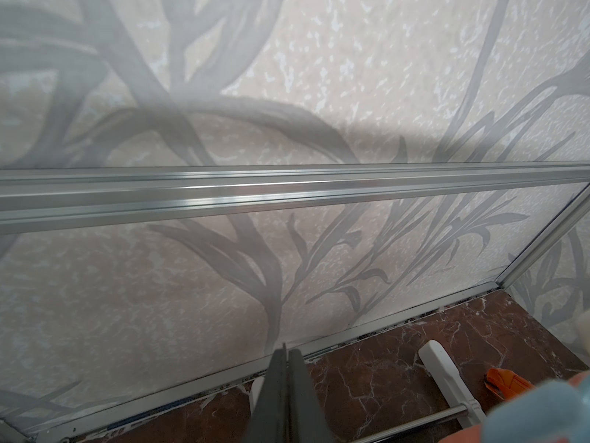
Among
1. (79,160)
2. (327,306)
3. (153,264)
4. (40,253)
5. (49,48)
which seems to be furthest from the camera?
(327,306)

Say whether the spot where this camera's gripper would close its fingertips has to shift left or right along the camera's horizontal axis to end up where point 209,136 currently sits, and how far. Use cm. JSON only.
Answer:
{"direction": "left", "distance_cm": 7.2}

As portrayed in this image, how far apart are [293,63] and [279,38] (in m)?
0.021

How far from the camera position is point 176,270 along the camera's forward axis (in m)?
0.287

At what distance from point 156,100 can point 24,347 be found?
0.974 ft

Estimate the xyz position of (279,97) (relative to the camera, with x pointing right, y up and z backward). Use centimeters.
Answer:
(-1.4, 10.3, -21.9)

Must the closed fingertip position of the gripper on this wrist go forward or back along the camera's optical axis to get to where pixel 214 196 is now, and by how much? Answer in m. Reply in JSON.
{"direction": "forward", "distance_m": 0.118}

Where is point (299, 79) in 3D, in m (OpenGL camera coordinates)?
(0.004, 0.117, -0.217)

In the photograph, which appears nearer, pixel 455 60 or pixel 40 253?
pixel 40 253

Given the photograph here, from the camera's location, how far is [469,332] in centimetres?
64.6

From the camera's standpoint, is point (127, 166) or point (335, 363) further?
point (335, 363)

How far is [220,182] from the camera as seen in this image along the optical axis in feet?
0.701

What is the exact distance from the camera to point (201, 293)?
328mm

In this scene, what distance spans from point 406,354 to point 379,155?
459 millimetres

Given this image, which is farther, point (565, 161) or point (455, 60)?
point (565, 161)

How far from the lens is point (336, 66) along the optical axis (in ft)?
0.737

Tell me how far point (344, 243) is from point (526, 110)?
32.3 centimetres

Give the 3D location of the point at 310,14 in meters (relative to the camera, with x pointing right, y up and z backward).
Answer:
(0.012, 0.150, -0.192)

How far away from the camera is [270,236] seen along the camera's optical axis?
32.0cm

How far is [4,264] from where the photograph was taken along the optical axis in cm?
20.3

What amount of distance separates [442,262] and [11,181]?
2.329ft

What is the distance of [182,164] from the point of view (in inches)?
8.55

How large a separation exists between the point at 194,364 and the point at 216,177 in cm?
35.9

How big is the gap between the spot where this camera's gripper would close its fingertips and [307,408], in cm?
3.1

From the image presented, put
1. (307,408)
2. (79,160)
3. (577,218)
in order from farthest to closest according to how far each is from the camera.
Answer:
(577,218) → (79,160) → (307,408)

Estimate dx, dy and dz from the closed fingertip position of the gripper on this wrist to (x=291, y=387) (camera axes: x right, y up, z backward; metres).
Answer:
(0.002, 0.004, 0.022)

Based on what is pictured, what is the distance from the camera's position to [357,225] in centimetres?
38.3
